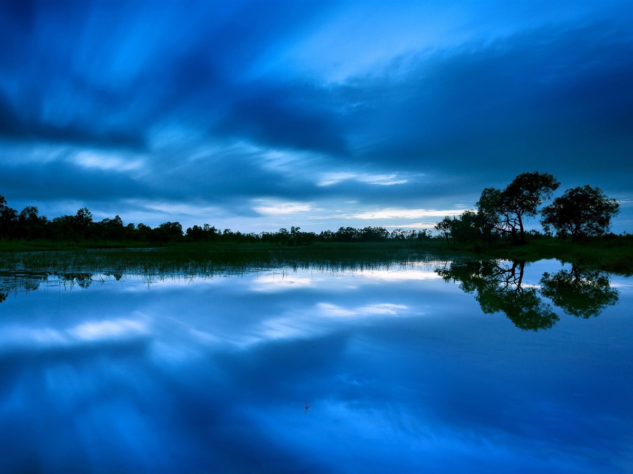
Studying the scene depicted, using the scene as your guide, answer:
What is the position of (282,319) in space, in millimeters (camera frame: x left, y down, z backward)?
(956, 2287, -9538)

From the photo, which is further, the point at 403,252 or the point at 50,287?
the point at 403,252

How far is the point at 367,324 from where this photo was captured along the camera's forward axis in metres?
9.26

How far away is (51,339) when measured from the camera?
7313 mm

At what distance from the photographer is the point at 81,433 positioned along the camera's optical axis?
4.10 meters

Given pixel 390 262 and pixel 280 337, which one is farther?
pixel 390 262

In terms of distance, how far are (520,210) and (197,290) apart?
46.4m

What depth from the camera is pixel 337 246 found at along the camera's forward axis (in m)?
62.7

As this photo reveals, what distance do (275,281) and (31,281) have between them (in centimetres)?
1085

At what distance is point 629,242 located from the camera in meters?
38.0

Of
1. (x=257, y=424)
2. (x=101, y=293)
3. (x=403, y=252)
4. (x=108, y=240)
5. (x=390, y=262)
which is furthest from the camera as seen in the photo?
(x=108, y=240)

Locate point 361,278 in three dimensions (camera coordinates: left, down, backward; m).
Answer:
(-2.35, 2.26, -18.72)

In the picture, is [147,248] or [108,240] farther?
[108,240]

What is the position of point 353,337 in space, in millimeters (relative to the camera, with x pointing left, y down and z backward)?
(-837, 2321, -8004)

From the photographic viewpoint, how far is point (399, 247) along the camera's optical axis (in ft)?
199

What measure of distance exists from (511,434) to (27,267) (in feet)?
84.5

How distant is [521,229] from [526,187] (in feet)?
17.9

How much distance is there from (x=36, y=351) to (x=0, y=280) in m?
11.8

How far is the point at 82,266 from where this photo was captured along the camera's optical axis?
21416mm

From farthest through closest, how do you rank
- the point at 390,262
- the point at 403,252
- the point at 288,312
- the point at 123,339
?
the point at 403,252, the point at 390,262, the point at 288,312, the point at 123,339

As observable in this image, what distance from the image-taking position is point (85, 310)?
981 cm

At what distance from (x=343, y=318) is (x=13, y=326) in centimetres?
839

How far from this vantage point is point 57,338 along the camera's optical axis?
24.4 ft
